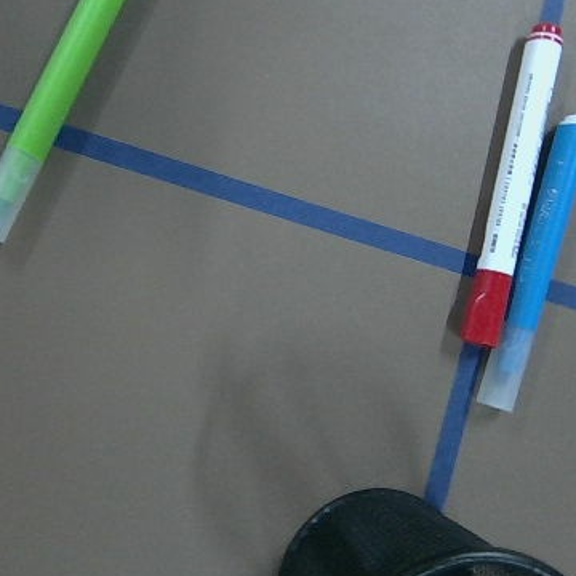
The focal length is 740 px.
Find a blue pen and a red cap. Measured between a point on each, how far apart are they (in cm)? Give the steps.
Blue pen: pixel (564, 172), depth ≈ 31.9 cm
Red cap: pixel (492, 287), depth ≈ 30.8 cm
Difference in the image plane ≈ 6.0 cm
Depth difference = 31.9 - 30.8 = 1.1 cm
Total distance = √(difference in the image plane² + depth difference²) = √(6.0² + 1.1²) = 6.1 cm
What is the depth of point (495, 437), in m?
0.32
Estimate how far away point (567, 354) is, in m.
0.32
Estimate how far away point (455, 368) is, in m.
0.32
